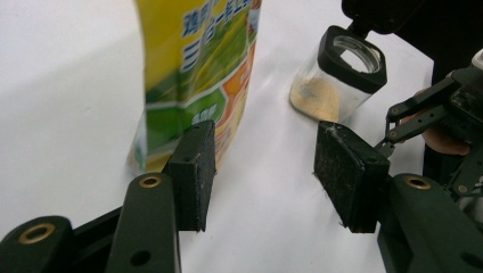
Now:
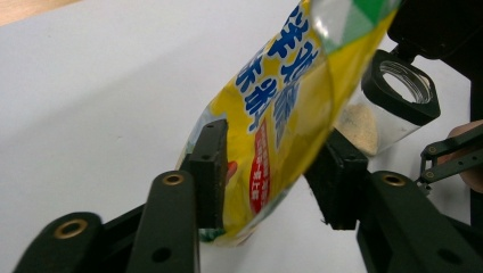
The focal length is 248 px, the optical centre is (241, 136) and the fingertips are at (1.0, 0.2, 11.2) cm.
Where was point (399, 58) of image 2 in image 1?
[354, 34]
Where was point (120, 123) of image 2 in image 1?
[87, 97]
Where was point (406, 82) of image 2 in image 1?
[360, 55]
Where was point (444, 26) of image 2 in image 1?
[391, 2]
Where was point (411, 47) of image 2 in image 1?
[365, 23]
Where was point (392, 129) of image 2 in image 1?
[349, 99]
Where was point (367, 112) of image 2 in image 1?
[326, 85]
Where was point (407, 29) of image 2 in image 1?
[359, 5]
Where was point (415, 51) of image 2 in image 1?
[368, 27]
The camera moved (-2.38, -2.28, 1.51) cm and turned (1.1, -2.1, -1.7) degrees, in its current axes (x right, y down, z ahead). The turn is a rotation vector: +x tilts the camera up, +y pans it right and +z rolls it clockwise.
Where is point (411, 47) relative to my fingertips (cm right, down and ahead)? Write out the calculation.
In image 1: (365, 23)
Lens distortion: small
With the camera's turn undone = (365, 23) rotated by (-1.1, 2.1, 1.7) degrees = (379, 30)
Disparity in x = 379 − 411 = -32 px
Pixels from centre = 379 − 241 = 138 px
Depth = (focal length × move right − pixels from centre × move ahead) ÷ disparity = (248 × (-2.38) − 138 × 1.51) ÷ (-32) = (-590.24 − 208.38) ÷ (-32) = -798.62 ÷ (-32) = 25.0 cm
Right of the camera ≈ 17.4 cm
Down from the camera ≈ -9.1 cm
From the fingertips = (right, down, depth) − fingertips = (17.4, -9.1, 25.0) − (1.0, 0.2, 11.2) = (16.4, -9.3, 13.8) cm
Is that point where the fingertips would close? no
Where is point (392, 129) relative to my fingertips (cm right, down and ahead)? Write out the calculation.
In image 1: (349, 99)
Lens distortion: small
With the camera's turn undone = (349, 99) rotated by (-1.1, 2.1, 1.7) degrees = (361, 107)
Disparity in x = 361 − 392 = -31 px
Pixels from centre = 361 − 241 = 120 px
Depth = (focal length × move right − pixels from centre × move ahead) ÷ disparity = (248 × (-2.38) − 120 × 1.51) ÷ (-31) = (-590.24 − 181.2) ÷ (-31) = -771.44 ÷ (-31) = 24.9 cm
Right of the camera ≈ 15.3 cm
Down from the camera ≈ -0.8 cm
From the fingertips = (right, down, depth) − fingertips = (15.3, -0.8, 24.9) − (1.0, 0.2, 11.2) = (14.3, -1.0, 13.7) cm
Is that point where the fingertips would close? no
